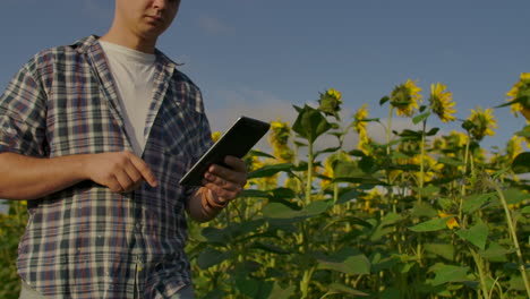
<question>Looking at this photo, what's the depth of the green leaf at pixel column 295, row 213?
[1] 4.79 meters
[2] 2.48 meters</question>
<answer>[2]</answer>
<question>Estimate depth: the tablet computer at pixel column 228, row 147.
[1] 2.07 meters
[2] 1.37 meters
[3] 0.90 meters</question>
<answer>[1]</answer>
<question>Report the depth value at the surface at column 168, row 122.
[1] 1.61 meters
[2] 2.35 meters
[3] 5.00 meters
[4] 3.43 meters</question>
<answer>[2]</answer>
<question>Estimate the camera's range to the surface at column 24, row 172.
[1] 3.44 meters
[2] 2.08 meters</question>
<answer>[2]</answer>
<question>Find the distance between the surface at column 93, row 50 and the camera.
[1] 0.98 meters
[2] 1.51 meters
[3] 2.32 meters</question>
<answer>[3]</answer>
<question>Can you tell how far the surface at column 168, row 185 is from the camera?
[1] 2.28 meters
[2] 3.39 meters</question>
<answer>[1]</answer>
<question>Estimate, in the real 3D scene, the distance from the green leaf at pixel column 295, row 213 to the tablet computer at pixel column 228, row 147.
[1] 0.98 meters
[2] 0.48 meters</question>
<answer>[2]</answer>
